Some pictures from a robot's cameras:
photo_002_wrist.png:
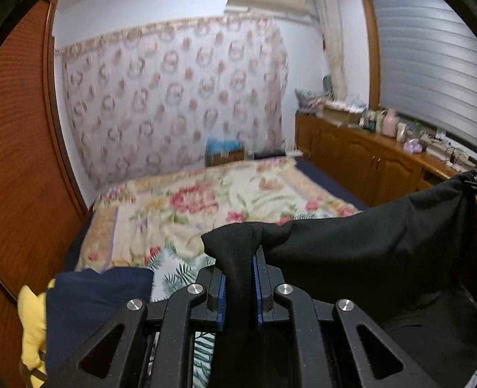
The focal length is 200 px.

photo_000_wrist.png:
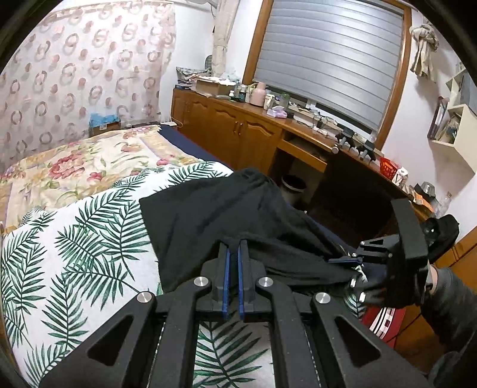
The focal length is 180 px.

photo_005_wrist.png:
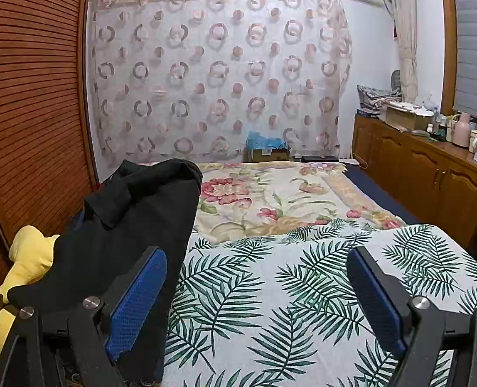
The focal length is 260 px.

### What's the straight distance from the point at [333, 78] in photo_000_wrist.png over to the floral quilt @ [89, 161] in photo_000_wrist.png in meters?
1.86 metres

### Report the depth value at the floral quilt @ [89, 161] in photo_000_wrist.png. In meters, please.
0.77 metres

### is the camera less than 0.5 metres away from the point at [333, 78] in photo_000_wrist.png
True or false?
false

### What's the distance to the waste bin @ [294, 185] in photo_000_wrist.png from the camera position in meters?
1.56 metres

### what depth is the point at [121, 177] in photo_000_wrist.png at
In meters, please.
0.72 metres

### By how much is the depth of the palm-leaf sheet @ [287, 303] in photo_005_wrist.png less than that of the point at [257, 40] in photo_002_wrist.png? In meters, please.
1.18 metres

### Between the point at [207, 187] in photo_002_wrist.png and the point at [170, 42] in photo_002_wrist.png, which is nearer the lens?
the point at [207, 187] in photo_002_wrist.png

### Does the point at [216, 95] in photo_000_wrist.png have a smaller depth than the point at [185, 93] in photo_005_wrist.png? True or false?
true

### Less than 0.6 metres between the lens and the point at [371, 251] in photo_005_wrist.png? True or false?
true

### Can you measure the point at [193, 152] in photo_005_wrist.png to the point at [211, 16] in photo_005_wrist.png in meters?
1.10 metres

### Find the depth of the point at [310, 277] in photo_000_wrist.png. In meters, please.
0.19 metres

